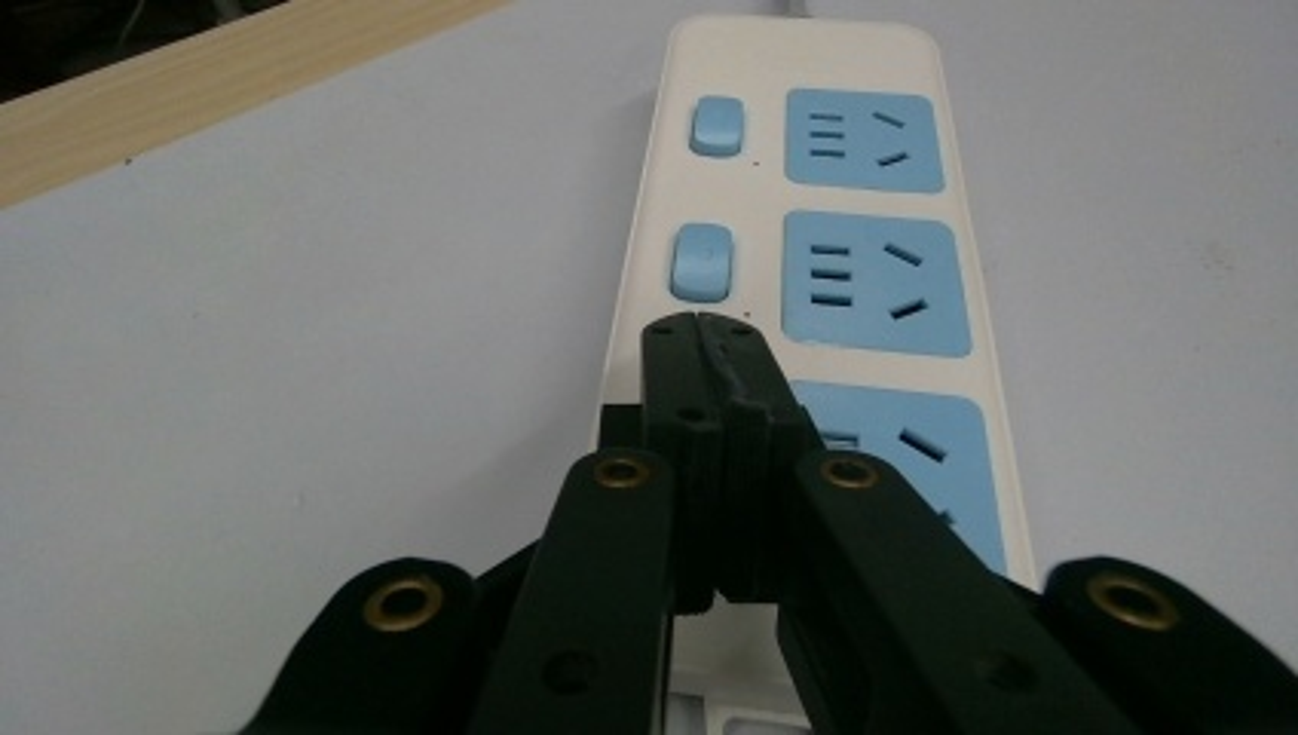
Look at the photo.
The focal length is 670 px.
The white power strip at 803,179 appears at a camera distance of 14 cm.
